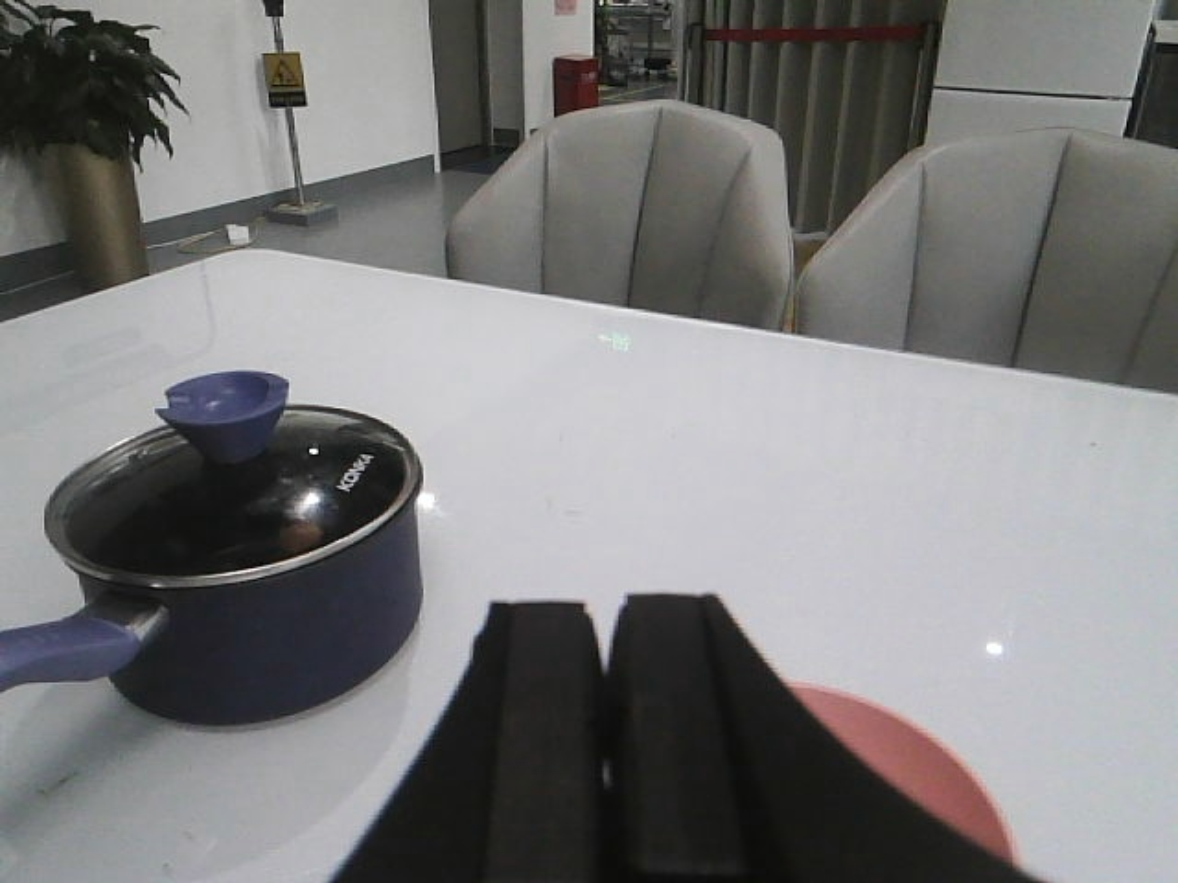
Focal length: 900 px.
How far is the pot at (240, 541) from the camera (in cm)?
42.3
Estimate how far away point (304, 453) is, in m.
0.46
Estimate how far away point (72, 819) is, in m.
0.38
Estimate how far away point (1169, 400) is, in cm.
76.1
